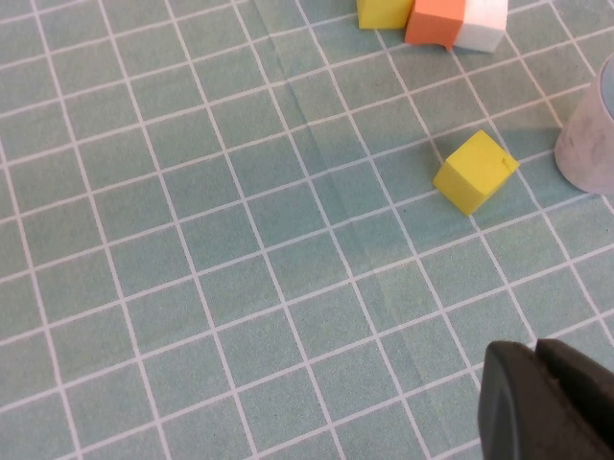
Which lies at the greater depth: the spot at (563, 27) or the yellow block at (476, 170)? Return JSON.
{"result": "spot at (563, 27)"}

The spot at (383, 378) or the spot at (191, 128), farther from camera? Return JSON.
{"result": "spot at (191, 128)"}

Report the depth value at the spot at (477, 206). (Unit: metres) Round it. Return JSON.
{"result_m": 0.39}

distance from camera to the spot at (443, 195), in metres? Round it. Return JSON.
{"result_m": 0.41}

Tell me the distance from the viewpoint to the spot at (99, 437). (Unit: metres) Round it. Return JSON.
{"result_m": 0.35}

